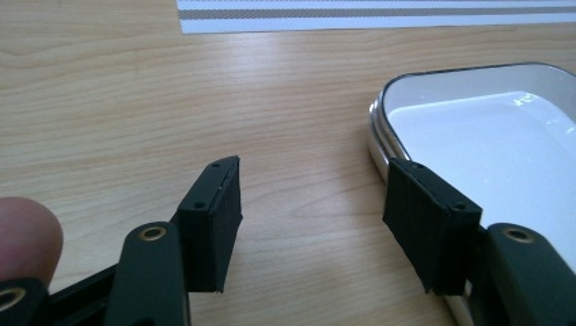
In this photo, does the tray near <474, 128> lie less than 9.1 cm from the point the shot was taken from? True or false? false
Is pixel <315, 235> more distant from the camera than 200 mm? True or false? false
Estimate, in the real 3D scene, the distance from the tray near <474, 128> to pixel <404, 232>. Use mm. 125 mm
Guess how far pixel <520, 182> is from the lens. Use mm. 162 mm
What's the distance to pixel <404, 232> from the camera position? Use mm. 89 mm
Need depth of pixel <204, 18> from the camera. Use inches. 7.8 in
